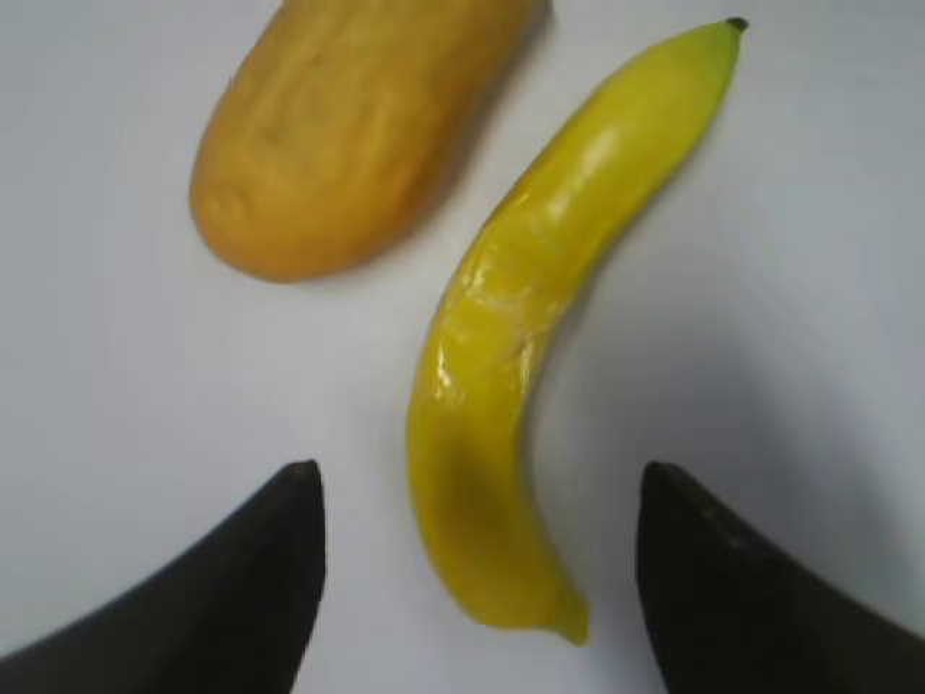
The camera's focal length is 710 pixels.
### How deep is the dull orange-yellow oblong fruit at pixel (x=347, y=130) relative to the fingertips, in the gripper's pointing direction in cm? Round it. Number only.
7

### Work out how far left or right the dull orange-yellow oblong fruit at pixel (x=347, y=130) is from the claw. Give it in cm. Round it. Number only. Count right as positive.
-3

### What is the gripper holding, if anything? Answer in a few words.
Nothing

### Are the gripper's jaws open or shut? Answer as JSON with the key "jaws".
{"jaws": "open"}

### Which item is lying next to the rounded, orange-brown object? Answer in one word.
Banana

